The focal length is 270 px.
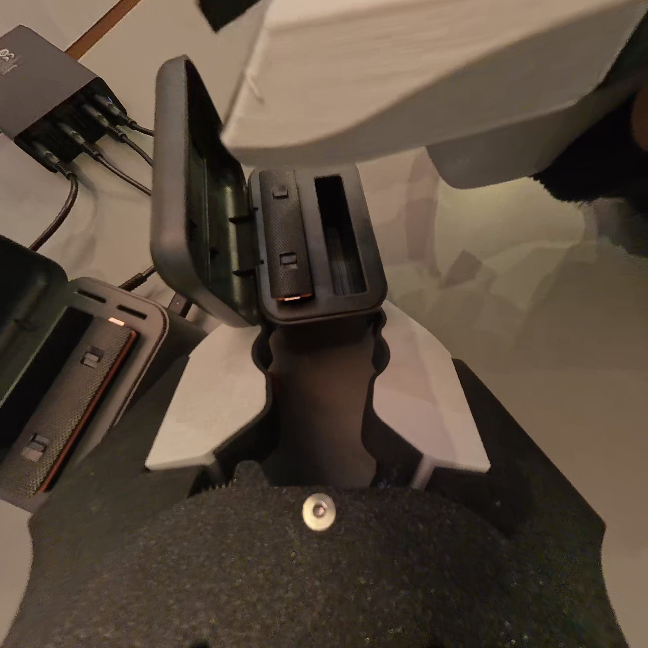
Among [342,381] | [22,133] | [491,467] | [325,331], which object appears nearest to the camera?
[491,467]

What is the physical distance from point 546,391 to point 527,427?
20 mm

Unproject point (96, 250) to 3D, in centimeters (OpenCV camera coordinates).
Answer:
(-14.5, -4.7, 17.2)

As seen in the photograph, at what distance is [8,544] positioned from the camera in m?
0.127

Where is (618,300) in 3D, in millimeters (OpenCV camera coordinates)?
(154, -12, 142)

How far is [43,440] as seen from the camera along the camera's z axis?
0.283 feet

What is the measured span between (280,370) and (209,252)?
0.242ft

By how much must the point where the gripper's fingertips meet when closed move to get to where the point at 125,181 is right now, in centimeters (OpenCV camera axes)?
(-13.6, -8.9, 4.4)

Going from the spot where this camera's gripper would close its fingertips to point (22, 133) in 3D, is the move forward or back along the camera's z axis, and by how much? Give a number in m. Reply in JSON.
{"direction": "forward", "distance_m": 0.027}

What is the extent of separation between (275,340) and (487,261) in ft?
0.416

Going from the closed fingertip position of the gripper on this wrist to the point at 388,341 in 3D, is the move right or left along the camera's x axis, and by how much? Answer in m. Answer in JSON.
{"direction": "right", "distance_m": 0.024}

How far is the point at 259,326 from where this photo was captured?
106 mm

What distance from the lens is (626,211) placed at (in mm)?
156

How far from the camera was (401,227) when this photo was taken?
163 mm

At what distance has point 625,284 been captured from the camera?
144 mm

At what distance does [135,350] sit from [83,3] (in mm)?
373

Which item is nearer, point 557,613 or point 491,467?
point 557,613

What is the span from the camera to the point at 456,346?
0.463ft

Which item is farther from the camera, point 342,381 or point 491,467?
point 342,381

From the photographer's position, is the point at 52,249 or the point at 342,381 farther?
the point at 52,249

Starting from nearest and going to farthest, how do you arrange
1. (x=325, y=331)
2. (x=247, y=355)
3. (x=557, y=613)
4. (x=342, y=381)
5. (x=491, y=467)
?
(x=557, y=613)
(x=491, y=467)
(x=247, y=355)
(x=325, y=331)
(x=342, y=381)

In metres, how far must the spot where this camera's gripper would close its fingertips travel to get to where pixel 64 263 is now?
0.167

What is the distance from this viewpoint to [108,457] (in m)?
0.061

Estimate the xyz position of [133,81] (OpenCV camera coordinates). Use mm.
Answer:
(-151, -192, 216)

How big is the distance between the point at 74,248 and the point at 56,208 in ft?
0.126

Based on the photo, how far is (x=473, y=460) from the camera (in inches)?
2.44
